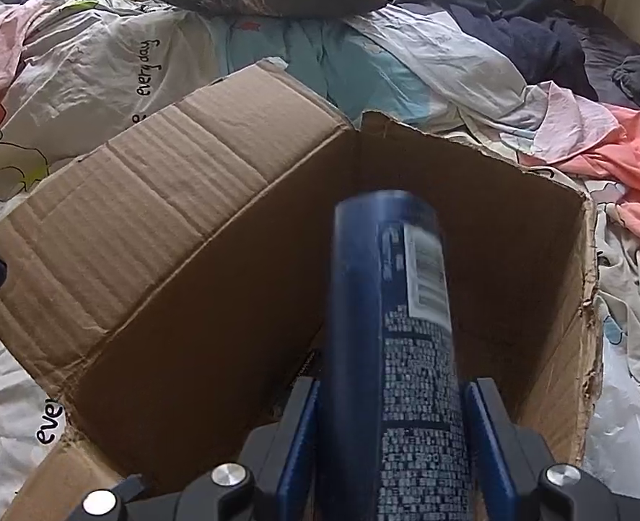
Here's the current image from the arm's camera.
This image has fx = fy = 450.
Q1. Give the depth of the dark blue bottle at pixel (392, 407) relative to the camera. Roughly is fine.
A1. 9 cm

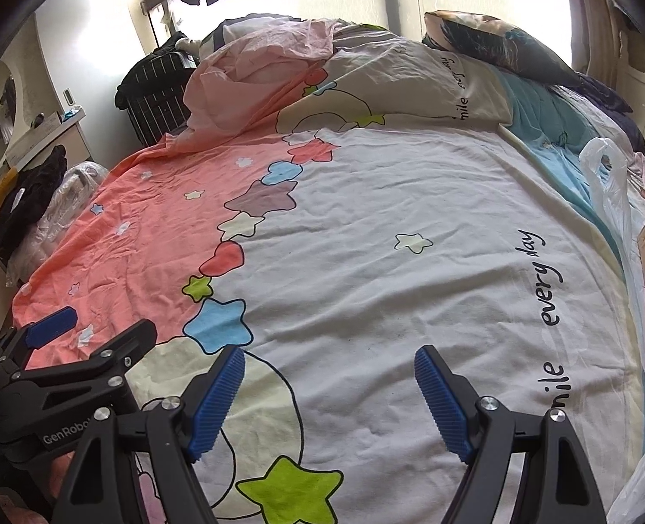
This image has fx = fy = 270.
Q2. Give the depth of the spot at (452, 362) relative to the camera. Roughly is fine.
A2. 15 cm

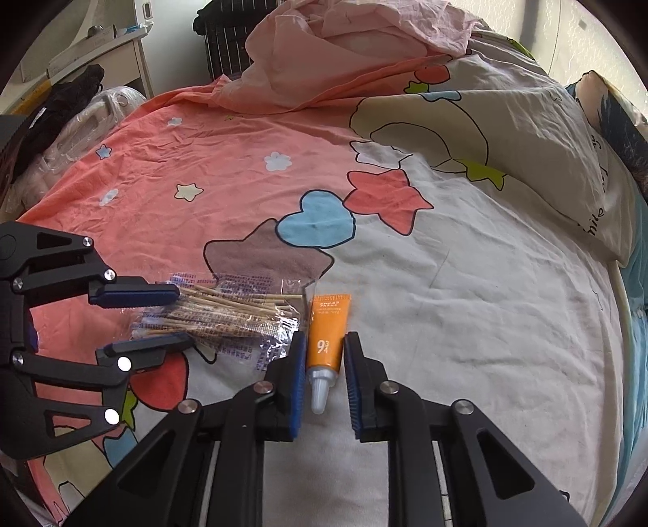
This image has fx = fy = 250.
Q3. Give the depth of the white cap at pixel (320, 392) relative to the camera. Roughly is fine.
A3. 11 cm

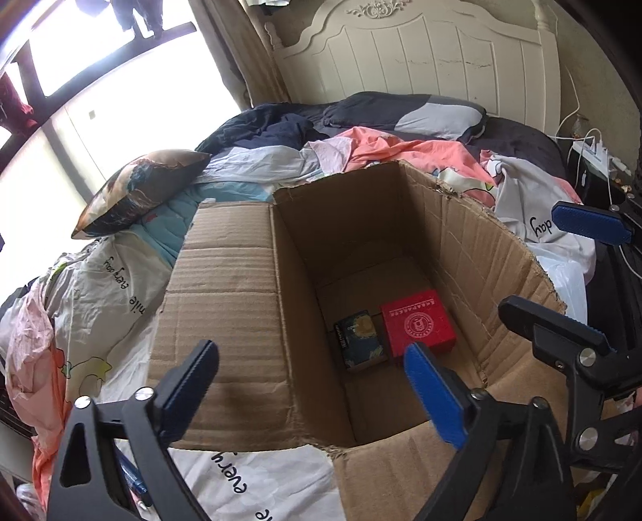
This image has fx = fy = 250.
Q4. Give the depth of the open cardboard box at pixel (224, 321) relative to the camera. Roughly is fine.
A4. 14 cm

